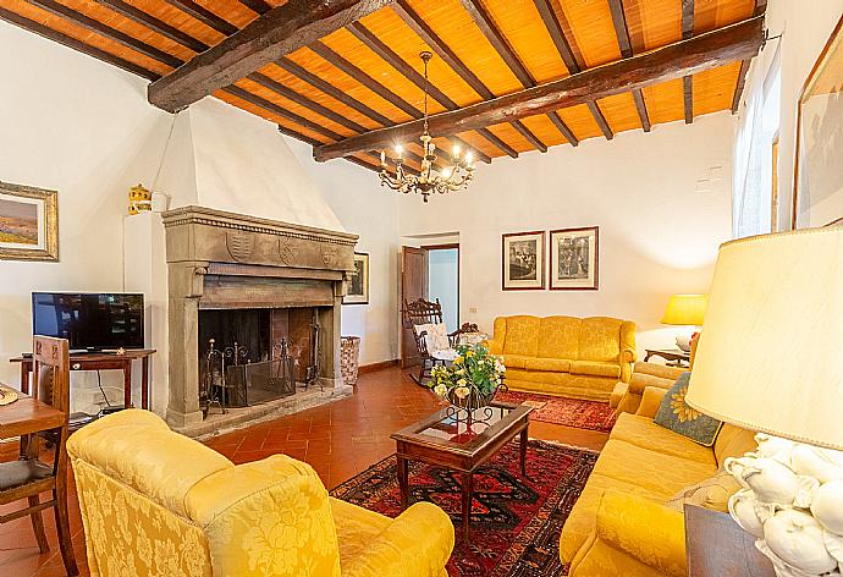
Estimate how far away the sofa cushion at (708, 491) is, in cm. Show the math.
Edge pixels: (676, 510), (737, 481)
Physical size ≈ 21.0 cm
Apparent size = √((737 − 676)² + (510 − 481)²) = 68 px
Focal length ≈ 460 px
Distance = focal length × physical size ÷ apparent size = 460 × 21.0 ÷ 68 = 142.1 cm
